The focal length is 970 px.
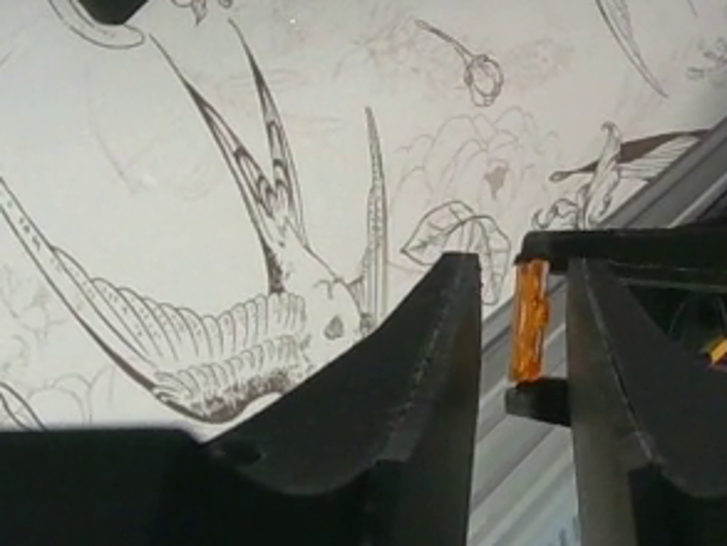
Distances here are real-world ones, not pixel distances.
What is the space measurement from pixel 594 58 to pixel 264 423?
0.363m

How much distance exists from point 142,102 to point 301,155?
0.193 ft

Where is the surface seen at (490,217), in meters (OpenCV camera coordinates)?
(0.051, -0.023, 0.391)

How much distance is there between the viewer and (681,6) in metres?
0.456

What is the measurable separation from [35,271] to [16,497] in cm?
24.2

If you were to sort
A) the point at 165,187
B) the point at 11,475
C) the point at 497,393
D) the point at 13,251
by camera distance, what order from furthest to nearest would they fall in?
the point at 497,393
the point at 165,187
the point at 13,251
the point at 11,475

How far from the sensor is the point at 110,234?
0.279 m

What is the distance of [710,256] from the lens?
0.464ft

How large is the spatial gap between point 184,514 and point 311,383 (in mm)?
61

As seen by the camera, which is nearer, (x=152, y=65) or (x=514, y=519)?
(x=152, y=65)

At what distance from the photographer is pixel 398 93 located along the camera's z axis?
0.339 meters

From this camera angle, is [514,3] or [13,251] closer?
[13,251]

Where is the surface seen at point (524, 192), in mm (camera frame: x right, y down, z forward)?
(68, -34, 403)

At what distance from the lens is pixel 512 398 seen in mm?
153

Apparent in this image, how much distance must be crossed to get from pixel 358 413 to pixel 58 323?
20.4 centimetres

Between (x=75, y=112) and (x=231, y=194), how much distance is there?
5.6cm

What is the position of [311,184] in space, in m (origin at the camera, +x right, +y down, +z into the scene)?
(-0.016, -0.029, 0.322)

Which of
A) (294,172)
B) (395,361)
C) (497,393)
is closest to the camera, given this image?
(395,361)

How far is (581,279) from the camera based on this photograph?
12.5 centimetres

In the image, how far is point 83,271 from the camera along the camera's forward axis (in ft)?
0.906

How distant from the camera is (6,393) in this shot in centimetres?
27.0

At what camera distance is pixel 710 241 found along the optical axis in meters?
0.142

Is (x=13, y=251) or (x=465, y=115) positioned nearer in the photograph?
(x=13, y=251)
